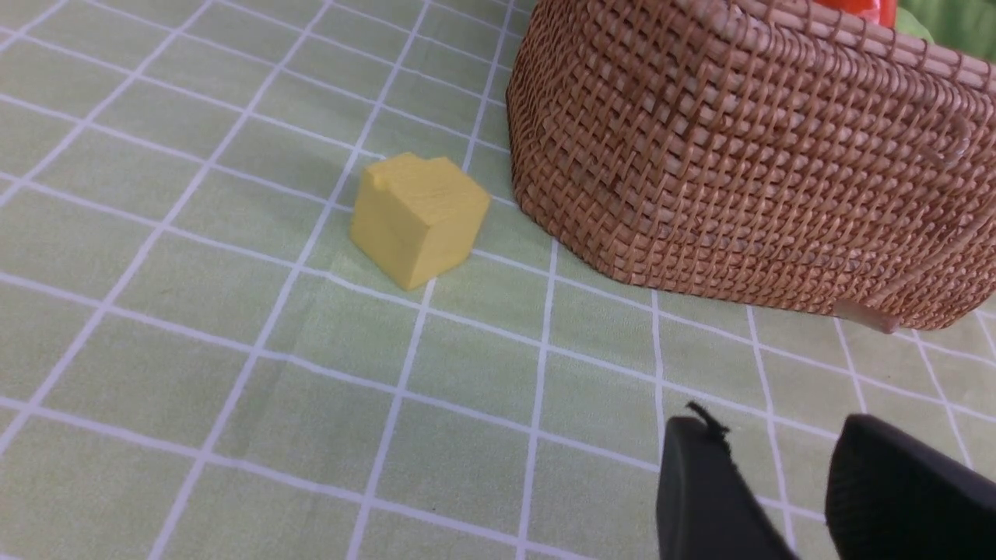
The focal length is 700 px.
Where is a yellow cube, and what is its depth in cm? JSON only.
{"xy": [423, 203], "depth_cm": 24.9}
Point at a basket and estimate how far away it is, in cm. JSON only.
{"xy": [752, 137], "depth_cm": 25.7}
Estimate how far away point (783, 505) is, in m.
0.257
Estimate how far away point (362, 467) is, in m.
0.214
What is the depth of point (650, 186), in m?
0.274
